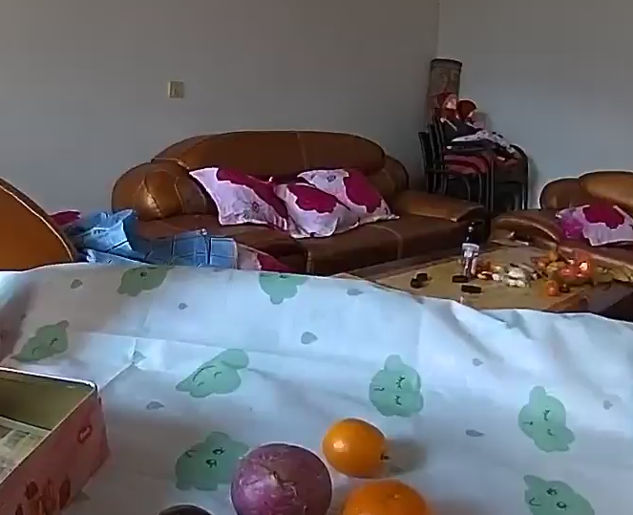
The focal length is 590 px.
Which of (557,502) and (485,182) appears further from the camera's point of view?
(485,182)

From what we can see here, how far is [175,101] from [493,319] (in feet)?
9.256

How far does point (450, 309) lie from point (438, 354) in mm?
53

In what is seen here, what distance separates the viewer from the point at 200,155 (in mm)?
2918

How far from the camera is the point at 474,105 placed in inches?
173.32

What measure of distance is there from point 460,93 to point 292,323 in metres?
4.512

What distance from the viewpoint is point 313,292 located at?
0.513 m

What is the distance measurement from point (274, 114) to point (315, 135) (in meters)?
0.281

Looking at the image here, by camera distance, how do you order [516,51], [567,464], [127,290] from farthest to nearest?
[516,51], [127,290], [567,464]

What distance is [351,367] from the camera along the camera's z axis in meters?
0.472

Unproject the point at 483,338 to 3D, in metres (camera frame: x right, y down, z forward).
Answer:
(0.139, 0.064, 0.471)

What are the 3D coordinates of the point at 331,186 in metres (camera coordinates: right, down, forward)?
(0.083, -0.384, 3.168)

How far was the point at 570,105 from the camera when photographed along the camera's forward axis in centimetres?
401.4

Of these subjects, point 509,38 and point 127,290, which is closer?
point 127,290

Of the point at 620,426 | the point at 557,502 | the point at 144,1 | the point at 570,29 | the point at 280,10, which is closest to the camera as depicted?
the point at 557,502

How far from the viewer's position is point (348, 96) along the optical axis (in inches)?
157.05

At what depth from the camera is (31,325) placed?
0.517 meters

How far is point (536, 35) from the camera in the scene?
13.487ft

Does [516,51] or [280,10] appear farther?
[516,51]

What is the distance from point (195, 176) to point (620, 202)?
2.641 meters

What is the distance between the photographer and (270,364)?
474 millimetres

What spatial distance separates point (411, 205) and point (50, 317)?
10.674 ft

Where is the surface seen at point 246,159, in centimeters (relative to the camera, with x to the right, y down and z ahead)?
(-36.4, -52.9, 308.6)
